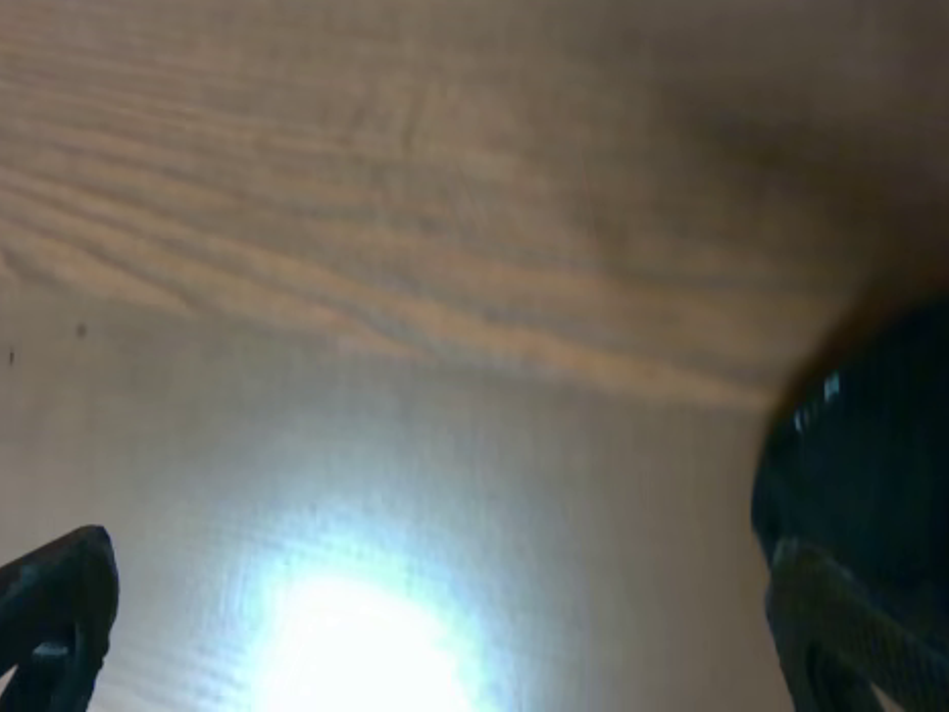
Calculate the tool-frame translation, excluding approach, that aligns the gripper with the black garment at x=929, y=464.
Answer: right: 14.4cm, down: 4.2cm
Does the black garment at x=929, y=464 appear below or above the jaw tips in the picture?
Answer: above
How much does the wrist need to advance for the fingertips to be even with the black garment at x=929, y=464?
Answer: 9.1cm
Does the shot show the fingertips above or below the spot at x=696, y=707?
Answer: above
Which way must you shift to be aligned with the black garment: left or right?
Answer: right
